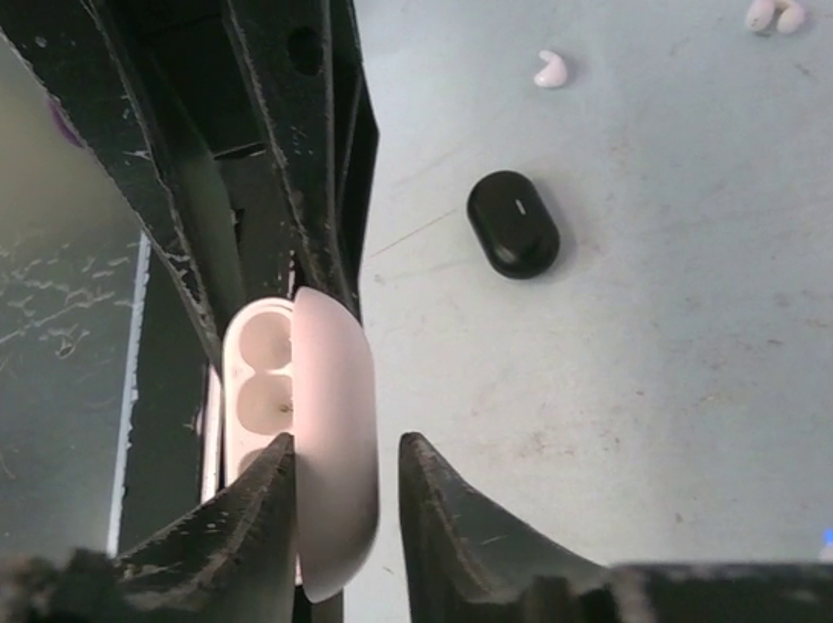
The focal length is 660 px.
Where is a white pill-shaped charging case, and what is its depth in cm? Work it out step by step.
Position in the image: (298, 355)
Opposite edges: (295, 295), (305, 594)
Size in pixels = √((305 - 295)² + (594 - 295)²) = 299 px
True size ≈ 6.1 cm
Depth = focal length · true size / size in pixels = 660 · 6.1 / 299 = 13.5 cm
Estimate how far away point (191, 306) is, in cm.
15.6
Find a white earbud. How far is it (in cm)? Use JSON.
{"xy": [549, 77], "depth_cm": 38.3}
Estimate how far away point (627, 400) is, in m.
0.322
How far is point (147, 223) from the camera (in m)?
0.146
